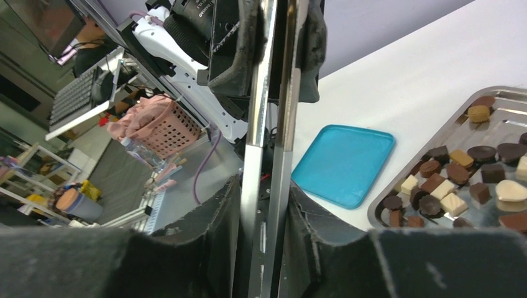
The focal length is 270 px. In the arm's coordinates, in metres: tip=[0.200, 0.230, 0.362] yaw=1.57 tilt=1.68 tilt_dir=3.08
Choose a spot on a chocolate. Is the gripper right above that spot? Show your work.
Chocolate: at (493, 172)
Where the gripper would land: below the image
Error right in the image ≈ 0.199 m
Error up in the image ≈ 0.164 m
Image right, in the arm's axes = (cos(yaw), sin(yaw)) = (cos(1.57), sin(1.57)) = (0.001, 1.000)
Image up, in the arm's axes = (-sin(yaw), cos(yaw)) = (-1.000, 0.001)
Move = error right × image right + error up × image up = 0.199 × (0.001, 1.000) + 0.164 × (-1.000, 0.001) = (-0.164, 0.199) m
Goal = tip + move = (0.200, 0.230) + (-0.164, 0.199) = (0.036, 0.429) m
Length of the move = √((-0.164)² + 0.199²) = 0.258 m
Lined up (within 0.02 m)? 0.258 ≥ 0.02, so no
